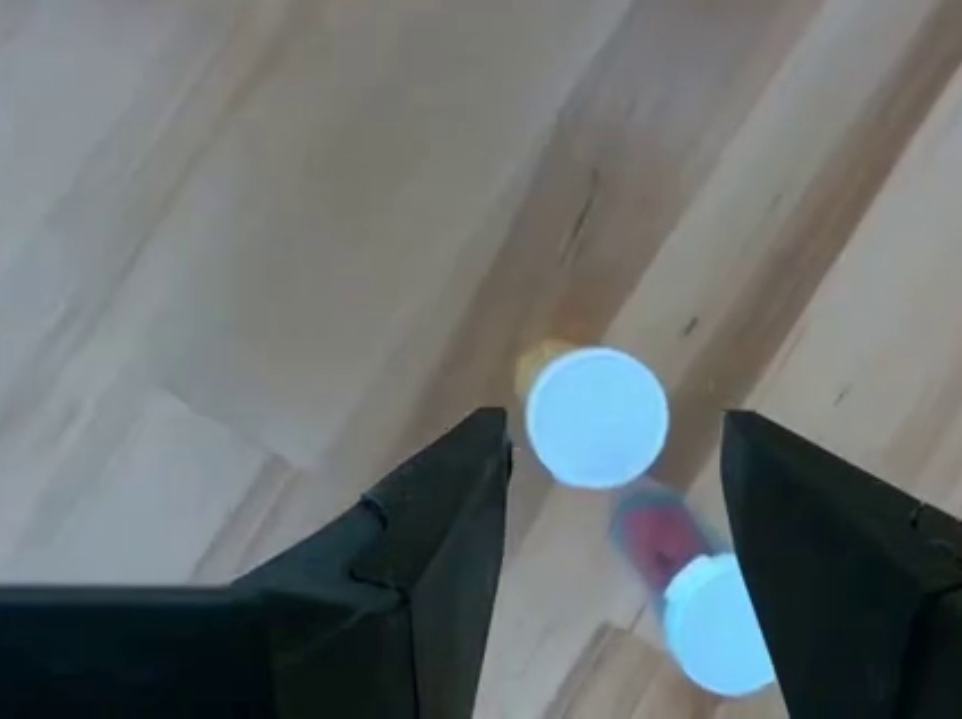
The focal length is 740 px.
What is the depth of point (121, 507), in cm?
18.1
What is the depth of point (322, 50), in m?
0.18
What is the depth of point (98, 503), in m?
0.18
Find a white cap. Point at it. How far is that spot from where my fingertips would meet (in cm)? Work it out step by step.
Where the fingertips would meet: pixel (629, 446), depth ≈ 11.0 cm
White cap: pixel (594, 401), depth ≈ 13.3 cm
Ahead = object depth − fingertip depth = 13.3 − 11.0 = 2.3 cm
Right of the fingertips ≈ -0.4 cm
Down from the fingertips ≈ -0.4 cm
Distance = √(ahead² + right² + down²) = √(2.3² + (-0.4)² + (-0.4)²) = 2.4 cm
